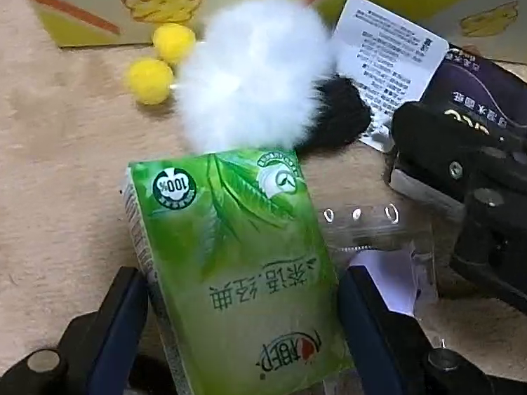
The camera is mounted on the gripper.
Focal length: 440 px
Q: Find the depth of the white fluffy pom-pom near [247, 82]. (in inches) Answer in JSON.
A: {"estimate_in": 4.8}
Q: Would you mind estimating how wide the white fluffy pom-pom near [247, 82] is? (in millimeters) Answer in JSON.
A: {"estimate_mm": 49}
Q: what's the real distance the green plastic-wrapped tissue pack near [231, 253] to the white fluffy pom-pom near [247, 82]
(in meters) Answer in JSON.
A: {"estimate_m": 0.048}
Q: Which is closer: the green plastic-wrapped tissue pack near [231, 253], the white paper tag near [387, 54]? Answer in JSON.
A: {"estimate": "green plastic-wrapped tissue pack"}
